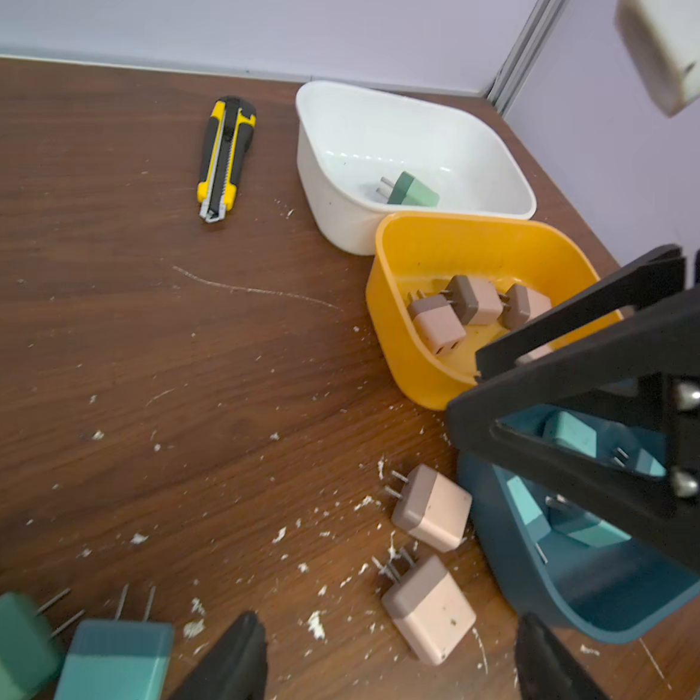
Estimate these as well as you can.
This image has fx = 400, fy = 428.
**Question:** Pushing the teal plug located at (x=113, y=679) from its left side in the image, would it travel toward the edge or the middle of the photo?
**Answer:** The middle.

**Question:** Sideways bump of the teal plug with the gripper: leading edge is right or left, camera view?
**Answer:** Left.

